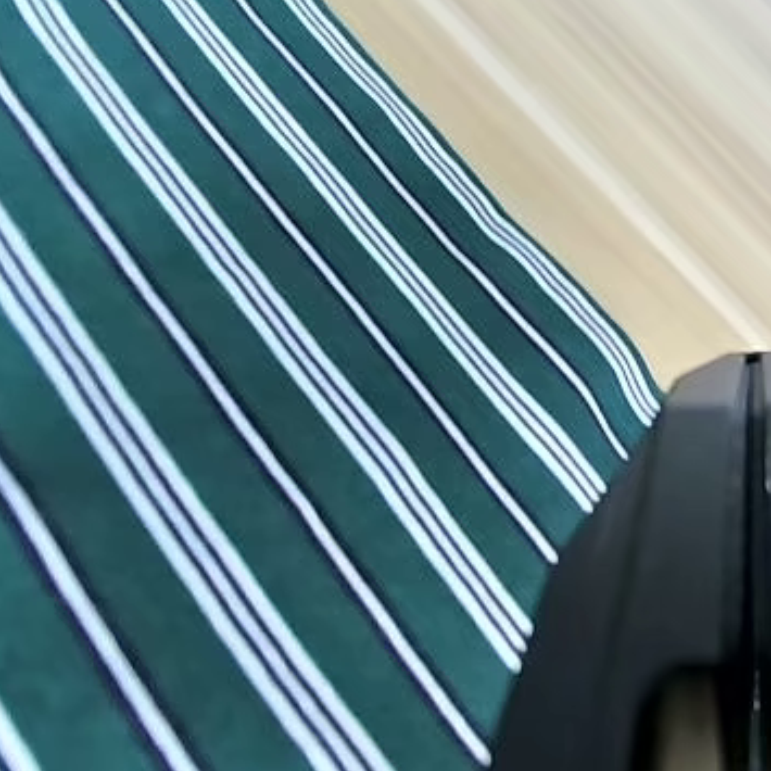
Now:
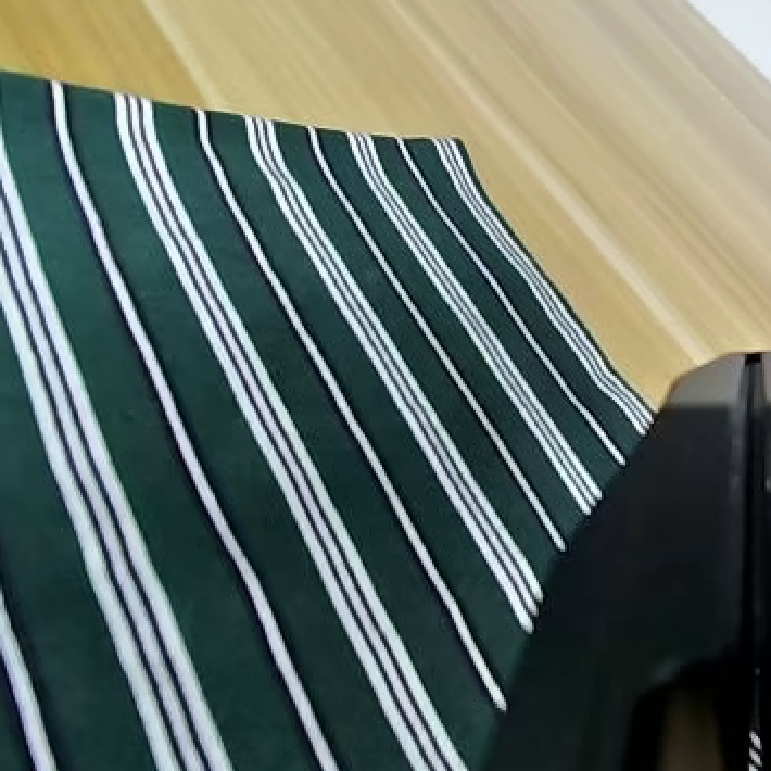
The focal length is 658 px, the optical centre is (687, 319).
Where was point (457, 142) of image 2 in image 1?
out of view
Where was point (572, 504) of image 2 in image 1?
[445, 367]
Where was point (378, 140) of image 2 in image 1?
out of view
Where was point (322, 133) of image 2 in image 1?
out of view
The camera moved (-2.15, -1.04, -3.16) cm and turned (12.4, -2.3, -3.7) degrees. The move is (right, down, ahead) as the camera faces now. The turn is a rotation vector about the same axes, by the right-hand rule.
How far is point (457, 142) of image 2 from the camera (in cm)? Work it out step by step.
Match in image 1: out of view, so can't triangulate
Depth by eye ~ 28.2 cm
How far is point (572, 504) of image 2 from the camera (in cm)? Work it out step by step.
Match in image 1: (445, 367)
Lens distortion: small
Without the rotation = (445, 367) rotated by (-12.4, 2.3, 3.7) degrees = (459, 497)
Disparity in x = 459 - 572 = -113 px
Pixels from centre = 459 - 687 = -228 px
Depth = (focal length * move right - pixels from centre * move ahead) / disparity = (658 * (-2.15) - (-228) * (-3.16)) / (-113) = (-1414.7 - 720.48) / (-113) = -2135.18 / (-113) = 18.9 cm
